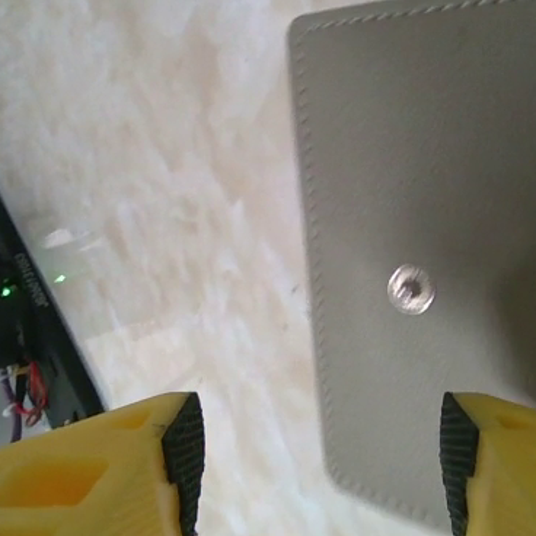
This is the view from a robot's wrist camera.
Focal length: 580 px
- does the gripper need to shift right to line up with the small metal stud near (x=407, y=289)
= Yes.
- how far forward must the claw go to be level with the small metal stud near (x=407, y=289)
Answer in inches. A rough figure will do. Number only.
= 1
